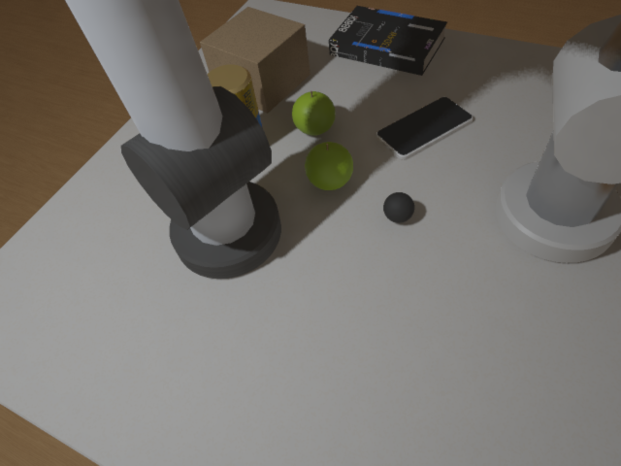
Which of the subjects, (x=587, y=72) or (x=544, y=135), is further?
(x=544, y=135)

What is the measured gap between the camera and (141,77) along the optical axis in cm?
38.8

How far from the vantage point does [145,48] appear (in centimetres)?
37.2

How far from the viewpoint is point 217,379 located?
50.5cm

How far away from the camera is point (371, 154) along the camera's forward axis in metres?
0.682

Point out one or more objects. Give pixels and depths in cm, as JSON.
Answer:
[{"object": "ball", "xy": [399, 207], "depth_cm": 57.5}, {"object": "book", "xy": [388, 39], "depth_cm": 79.9}]

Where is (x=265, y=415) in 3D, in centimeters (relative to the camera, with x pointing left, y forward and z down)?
(4.6, 47.8, 18.7)

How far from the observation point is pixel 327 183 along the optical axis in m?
0.615

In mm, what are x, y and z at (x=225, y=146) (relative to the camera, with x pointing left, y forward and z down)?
(85, 465, -87)

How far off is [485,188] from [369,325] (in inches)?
10.11

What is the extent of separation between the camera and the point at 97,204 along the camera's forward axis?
67.4cm

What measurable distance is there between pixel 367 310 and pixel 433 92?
1.328ft

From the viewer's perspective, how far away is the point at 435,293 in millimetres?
541

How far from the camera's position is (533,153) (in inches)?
25.78

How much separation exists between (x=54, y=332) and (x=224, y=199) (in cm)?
27.2

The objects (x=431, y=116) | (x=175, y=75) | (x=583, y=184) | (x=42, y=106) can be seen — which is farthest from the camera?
(x=42, y=106)

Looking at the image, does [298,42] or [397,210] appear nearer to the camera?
[397,210]

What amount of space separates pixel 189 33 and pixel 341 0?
2.054 metres
